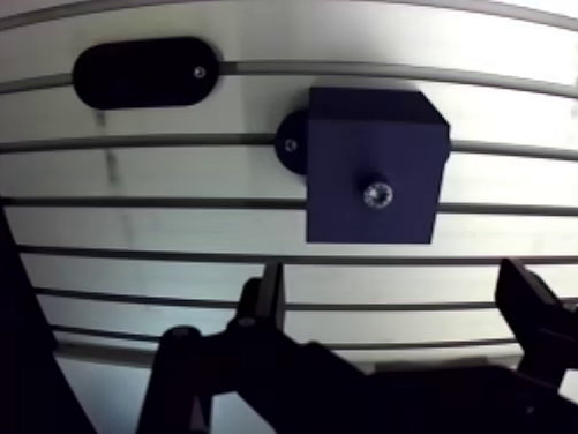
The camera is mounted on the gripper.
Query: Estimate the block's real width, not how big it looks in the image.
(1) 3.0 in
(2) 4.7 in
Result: 1
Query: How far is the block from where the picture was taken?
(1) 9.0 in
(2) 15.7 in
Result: 1
